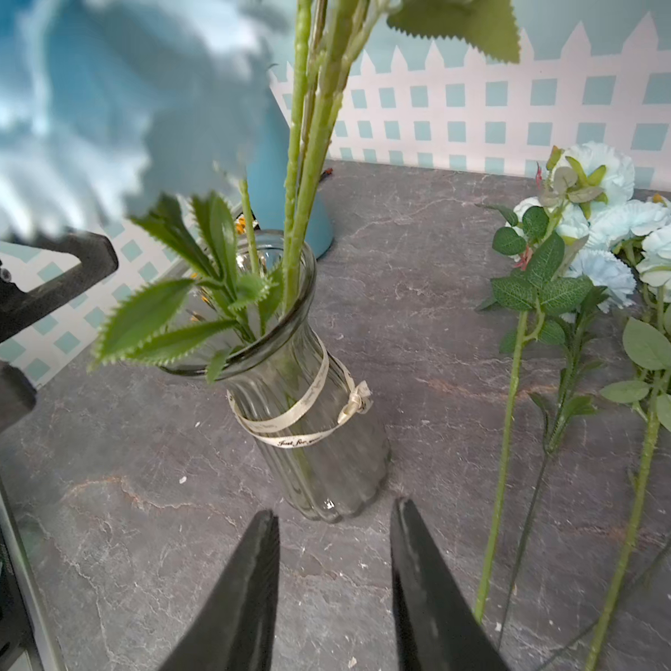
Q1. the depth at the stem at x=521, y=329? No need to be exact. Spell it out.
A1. Three hundred forty millimetres.

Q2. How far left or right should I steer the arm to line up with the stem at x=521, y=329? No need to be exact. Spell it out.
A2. Right: one hundred seventy-three millimetres.

